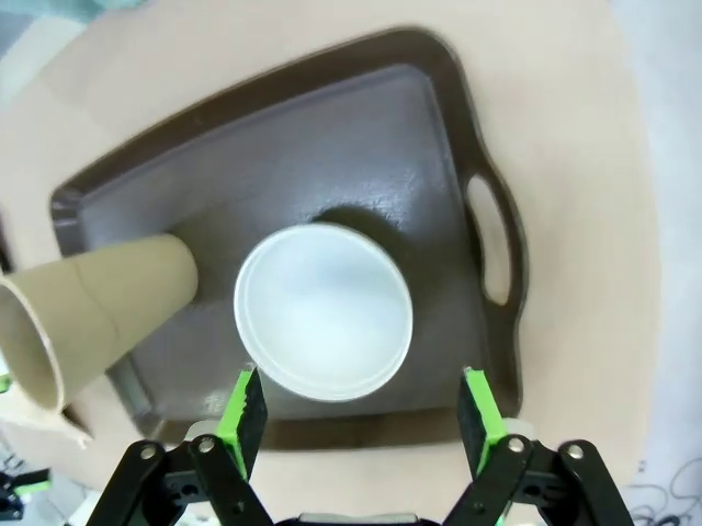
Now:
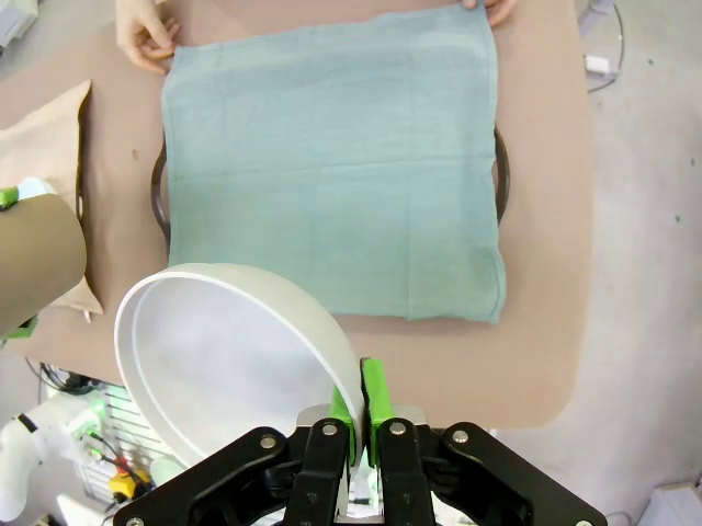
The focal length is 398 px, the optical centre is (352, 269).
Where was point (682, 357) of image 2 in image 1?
out of view
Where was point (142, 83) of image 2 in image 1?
[32, 193]
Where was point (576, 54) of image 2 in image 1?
out of view
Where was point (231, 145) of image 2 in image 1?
hidden
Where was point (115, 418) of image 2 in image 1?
hidden
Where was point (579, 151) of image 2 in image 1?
[632, 160]
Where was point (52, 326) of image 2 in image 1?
[58, 446]
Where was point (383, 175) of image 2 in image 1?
[330, 270]
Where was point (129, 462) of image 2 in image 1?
out of view
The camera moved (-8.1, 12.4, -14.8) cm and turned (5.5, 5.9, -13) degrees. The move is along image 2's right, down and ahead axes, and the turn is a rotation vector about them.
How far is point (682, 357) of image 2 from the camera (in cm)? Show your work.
In image 1: out of view, so can't triangulate
Depth ≈ 119.7 cm
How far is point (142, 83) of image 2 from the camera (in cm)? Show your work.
In image 1: (32, 193)
Lens distortion: too large to triangulate
Depth ≈ 47.1 cm
